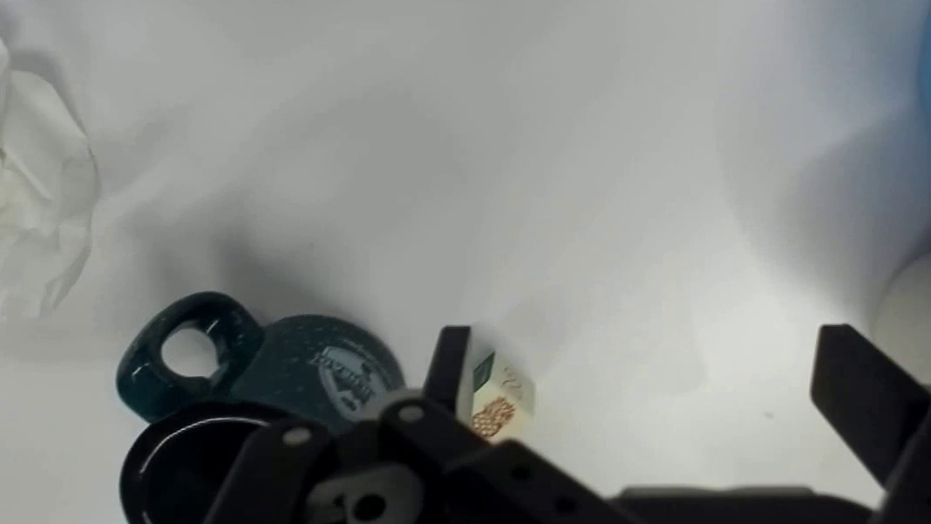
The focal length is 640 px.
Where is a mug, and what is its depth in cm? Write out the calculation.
Position in the image: (308, 365)
Endpoints: (125, 353), (400, 371)
Span in the image = √((400 - 125)² + (371 - 353)²) = 276 px
True span ≈ 12.4 cm
Distance from the camera = focal length · true span / span in the image = 640 · 12.4 / 276 = 28.8 cm
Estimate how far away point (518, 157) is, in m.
0.301
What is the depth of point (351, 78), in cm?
29.1
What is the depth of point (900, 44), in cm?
27.7
